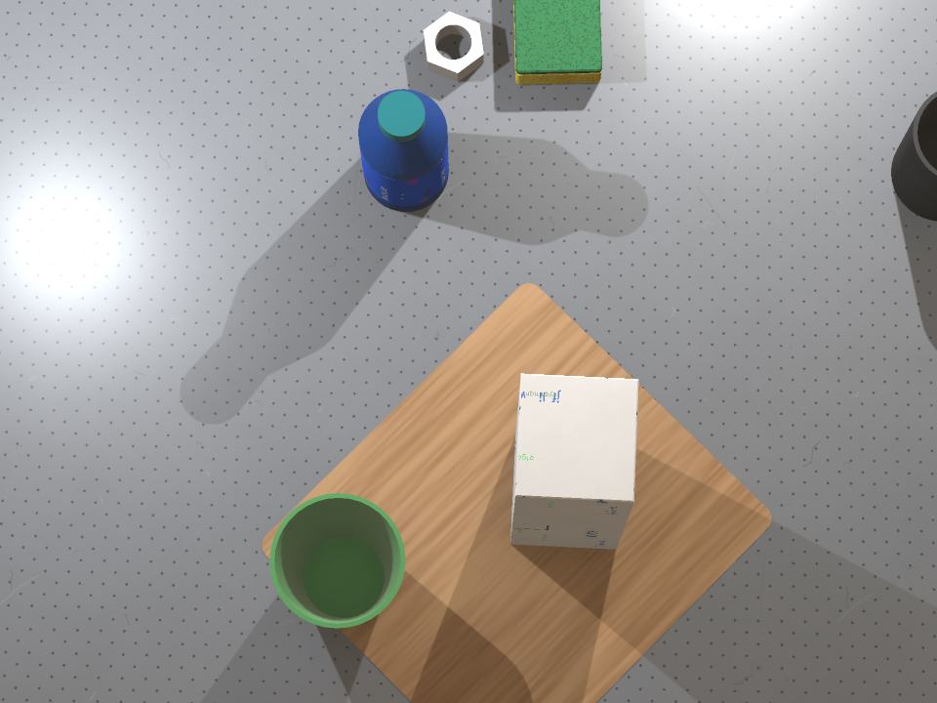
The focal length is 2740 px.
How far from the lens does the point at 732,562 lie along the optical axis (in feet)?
5.928

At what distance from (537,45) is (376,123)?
15.7 centimetres

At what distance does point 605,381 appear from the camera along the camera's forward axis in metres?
1.622

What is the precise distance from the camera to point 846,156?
1.864 m

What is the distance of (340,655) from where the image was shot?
1795mm

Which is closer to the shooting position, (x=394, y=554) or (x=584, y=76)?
(x=394, y=554)

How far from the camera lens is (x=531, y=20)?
1.854 meters

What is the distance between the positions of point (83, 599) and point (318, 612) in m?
0.158

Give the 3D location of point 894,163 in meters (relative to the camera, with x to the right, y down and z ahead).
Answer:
(0.287, -0.127, 1.848)

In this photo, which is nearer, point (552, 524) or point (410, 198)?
point (552, 524)

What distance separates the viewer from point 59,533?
1812 mm

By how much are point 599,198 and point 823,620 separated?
0.320 meters

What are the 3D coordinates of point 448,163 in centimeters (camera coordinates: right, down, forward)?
(-1.3, -12.6, 183.8)

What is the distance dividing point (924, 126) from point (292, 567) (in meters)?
0.518

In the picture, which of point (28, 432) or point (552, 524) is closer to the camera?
point (552, 524)

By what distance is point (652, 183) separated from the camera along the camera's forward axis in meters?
1.861

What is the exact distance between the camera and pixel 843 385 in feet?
6.010

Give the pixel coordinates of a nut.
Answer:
[448,28]

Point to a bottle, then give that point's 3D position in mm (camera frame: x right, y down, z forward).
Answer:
[404,149], at (-41, -129, 1749)
